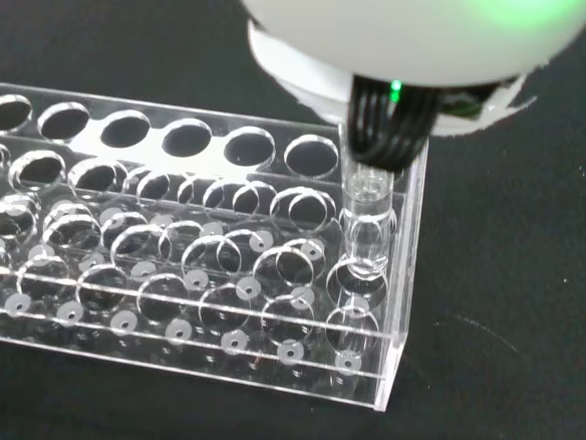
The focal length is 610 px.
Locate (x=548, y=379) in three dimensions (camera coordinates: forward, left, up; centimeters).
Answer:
(24.4, -10.2, -6.4)

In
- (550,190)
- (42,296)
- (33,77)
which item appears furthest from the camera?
(33,77)

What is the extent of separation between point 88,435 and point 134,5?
256 mm

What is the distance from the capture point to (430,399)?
240mm

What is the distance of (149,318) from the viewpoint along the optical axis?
10.19 inches

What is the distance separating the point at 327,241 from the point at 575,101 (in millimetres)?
163

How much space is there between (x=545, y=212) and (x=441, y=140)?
0.206 feet

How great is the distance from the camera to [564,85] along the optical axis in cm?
33.5

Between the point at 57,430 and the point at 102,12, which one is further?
the point at 102,12

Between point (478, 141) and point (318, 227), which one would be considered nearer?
point (318, 227)

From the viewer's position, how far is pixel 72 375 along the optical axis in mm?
249

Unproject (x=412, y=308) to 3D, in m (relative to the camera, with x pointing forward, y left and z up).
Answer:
(0.262, -0.052, -0.038)

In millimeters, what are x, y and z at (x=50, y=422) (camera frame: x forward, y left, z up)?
(238, 93, -78)

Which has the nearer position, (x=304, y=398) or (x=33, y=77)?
(x=304, y=398)

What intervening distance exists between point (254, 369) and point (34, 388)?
3.41 inches

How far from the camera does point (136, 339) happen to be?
0.26 meters

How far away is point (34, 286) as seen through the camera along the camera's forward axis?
0.27 m

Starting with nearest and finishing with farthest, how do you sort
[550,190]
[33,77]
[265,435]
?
[265,435]
[550,190]
[33,77]

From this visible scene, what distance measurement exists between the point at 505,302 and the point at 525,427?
0.172 feet

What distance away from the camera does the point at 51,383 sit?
247 millimetres

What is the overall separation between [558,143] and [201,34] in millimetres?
207

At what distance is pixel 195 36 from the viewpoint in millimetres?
361

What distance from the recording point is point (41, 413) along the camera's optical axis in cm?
24.0
